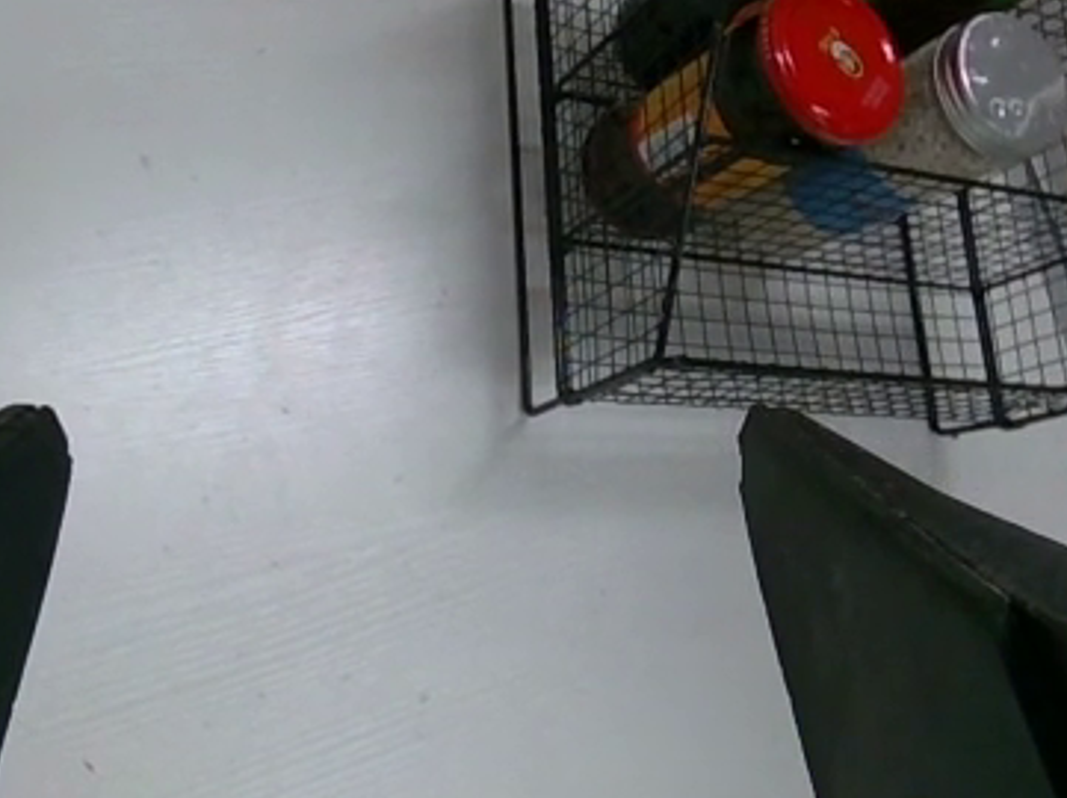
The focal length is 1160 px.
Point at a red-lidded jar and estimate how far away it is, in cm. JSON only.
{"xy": [808, 78], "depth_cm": 41.9}
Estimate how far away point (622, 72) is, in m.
0.56
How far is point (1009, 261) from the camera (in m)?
0.67
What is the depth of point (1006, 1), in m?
0.48
